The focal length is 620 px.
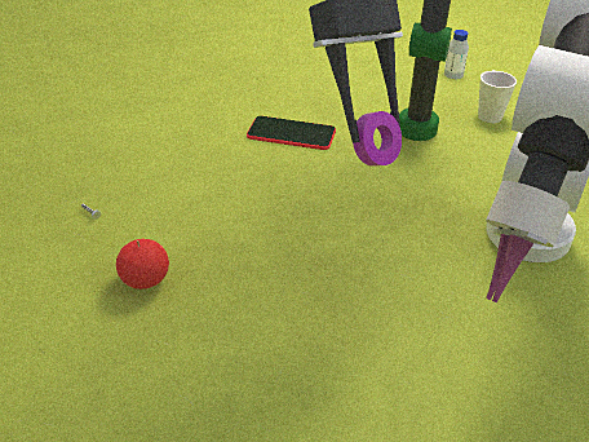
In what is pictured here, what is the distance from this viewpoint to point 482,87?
1.193 metres

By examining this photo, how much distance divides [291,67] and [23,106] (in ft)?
1.828

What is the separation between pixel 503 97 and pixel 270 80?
19.32 inches

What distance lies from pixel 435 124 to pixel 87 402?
2.507 ft

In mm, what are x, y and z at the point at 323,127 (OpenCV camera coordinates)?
(56, -180, 1198)

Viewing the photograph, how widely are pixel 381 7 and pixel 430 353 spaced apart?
0.434 m

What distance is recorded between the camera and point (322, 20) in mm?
689

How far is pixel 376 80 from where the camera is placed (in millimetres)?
1360

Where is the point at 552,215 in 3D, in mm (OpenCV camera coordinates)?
(273, -6, 648)

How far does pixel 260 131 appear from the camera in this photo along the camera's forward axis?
1.186 meters

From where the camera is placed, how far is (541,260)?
918 millimetres

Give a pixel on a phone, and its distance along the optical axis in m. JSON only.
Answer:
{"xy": [292, 132], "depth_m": 1.183}

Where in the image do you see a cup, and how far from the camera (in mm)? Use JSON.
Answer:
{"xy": [495, 96], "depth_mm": 1182}

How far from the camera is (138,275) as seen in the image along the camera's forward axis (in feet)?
2.787

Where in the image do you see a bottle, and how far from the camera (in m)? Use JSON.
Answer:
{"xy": [456, 54], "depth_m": 1.332}

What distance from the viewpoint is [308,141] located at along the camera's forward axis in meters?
1.160

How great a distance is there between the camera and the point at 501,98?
118.5 centimetres
